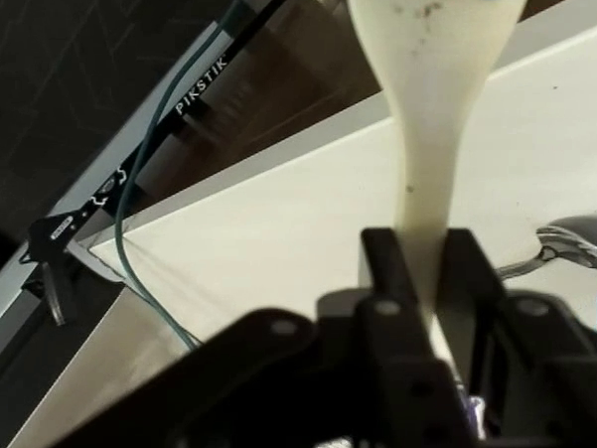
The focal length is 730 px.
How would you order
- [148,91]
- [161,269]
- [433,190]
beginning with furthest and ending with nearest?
[148,91] > [161,269] > [433,190]

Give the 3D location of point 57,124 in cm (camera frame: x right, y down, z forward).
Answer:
(-109.6, -45.2, 327.4)

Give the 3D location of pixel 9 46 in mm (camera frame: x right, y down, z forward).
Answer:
(-1147, -706, 2853)

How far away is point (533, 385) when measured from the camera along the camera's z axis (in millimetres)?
109

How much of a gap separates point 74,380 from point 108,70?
1716 mm

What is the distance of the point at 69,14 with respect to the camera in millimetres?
2391

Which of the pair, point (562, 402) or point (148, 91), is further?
point (148, 91)

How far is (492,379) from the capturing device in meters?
0.13

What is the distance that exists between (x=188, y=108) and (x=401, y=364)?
113.8cm

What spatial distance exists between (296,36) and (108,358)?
0.57 meters

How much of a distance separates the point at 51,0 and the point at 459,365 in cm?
250.6

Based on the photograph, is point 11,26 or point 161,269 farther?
point 11,26

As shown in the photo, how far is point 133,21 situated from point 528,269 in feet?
6.48

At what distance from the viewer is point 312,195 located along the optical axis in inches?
21.59

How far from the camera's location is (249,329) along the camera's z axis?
0.390 ft

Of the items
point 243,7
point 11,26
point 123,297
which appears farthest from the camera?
point 11,26

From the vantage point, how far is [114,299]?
1.11 m

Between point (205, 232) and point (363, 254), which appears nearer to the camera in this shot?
point (363, 254)

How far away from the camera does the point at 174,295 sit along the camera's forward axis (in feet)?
3.40

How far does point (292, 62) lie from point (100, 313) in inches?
18.58

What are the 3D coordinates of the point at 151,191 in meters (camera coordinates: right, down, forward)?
(-0.223, -0.050, 1.097)

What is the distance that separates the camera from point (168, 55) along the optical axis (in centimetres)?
226.1

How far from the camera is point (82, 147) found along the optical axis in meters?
3.33
